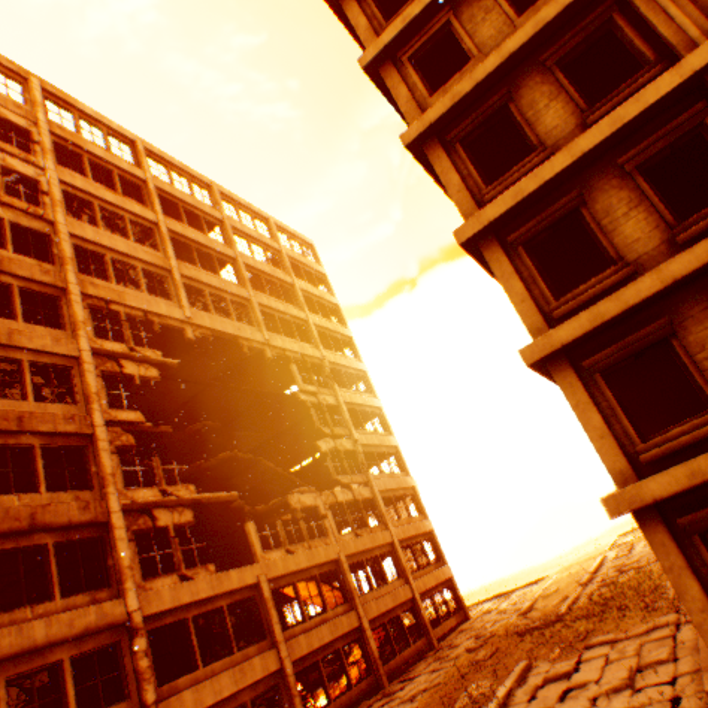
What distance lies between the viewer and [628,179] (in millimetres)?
8992

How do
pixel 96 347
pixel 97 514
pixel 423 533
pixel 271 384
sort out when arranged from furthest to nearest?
pixel 271 384, pixel 423 533, pixel 96 347, pixel 97 514

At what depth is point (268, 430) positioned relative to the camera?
38707mm

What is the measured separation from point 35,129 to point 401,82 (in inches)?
712

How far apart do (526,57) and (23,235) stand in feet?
63.4

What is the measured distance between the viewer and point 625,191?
353 inches

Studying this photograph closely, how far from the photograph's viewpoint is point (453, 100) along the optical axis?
36.6ft

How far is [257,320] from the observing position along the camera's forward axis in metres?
27.6

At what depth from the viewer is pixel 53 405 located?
52.4 ft

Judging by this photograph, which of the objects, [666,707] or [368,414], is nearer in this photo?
[666,707]

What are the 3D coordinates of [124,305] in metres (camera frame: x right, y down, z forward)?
(-9.28, -1.87, 20.72)

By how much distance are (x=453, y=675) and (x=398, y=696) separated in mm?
3608

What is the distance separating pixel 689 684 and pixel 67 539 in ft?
50.7

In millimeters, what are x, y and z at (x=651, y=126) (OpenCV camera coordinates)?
(5662, -4271, 8932)

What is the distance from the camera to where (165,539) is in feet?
67.3

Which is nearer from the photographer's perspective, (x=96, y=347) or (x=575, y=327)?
(x=575, y=327)

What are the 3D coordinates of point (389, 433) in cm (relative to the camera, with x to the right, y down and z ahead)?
(254, 564, 3259)

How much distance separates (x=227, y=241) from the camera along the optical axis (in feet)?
98.9

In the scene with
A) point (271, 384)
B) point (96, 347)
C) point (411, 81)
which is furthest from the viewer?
point (271, 384)

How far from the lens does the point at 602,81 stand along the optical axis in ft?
39.3

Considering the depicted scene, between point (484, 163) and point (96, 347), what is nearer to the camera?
point (484, 163)

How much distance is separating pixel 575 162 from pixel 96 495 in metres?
15.9

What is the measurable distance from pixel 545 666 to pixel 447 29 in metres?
16.8
